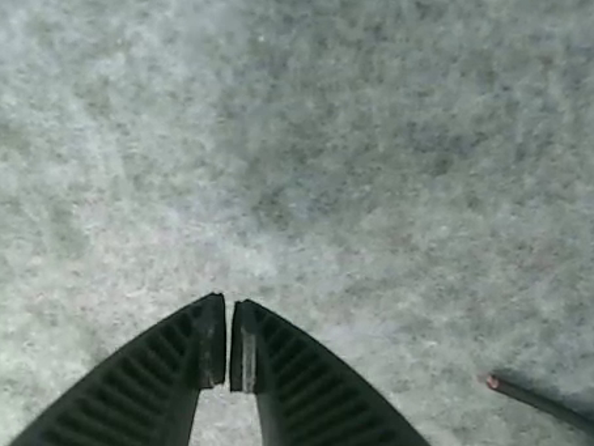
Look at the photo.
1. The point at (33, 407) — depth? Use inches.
6.2
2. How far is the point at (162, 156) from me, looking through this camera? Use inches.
5.2
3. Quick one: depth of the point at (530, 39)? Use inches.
4.8
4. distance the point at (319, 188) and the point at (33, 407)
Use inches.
3.8
